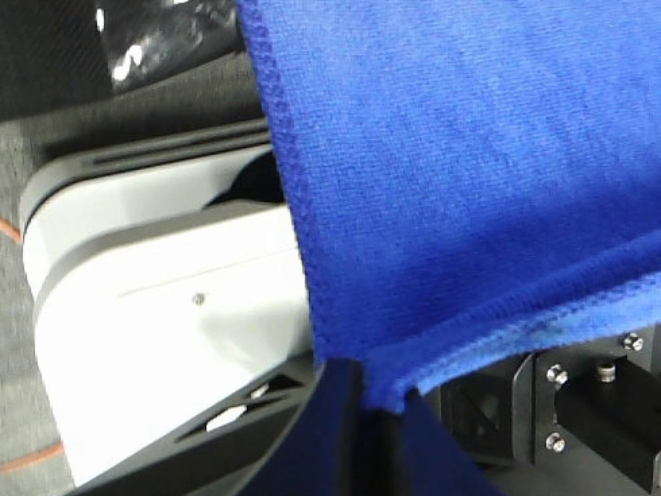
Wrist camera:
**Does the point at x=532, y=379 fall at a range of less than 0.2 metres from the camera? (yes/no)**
no

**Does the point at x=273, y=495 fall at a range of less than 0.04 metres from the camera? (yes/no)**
no

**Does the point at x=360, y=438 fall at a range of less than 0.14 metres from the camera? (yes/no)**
yes

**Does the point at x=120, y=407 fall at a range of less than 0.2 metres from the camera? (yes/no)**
no

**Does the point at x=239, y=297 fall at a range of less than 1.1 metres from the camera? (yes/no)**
yes

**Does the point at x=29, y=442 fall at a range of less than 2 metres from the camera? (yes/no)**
yes

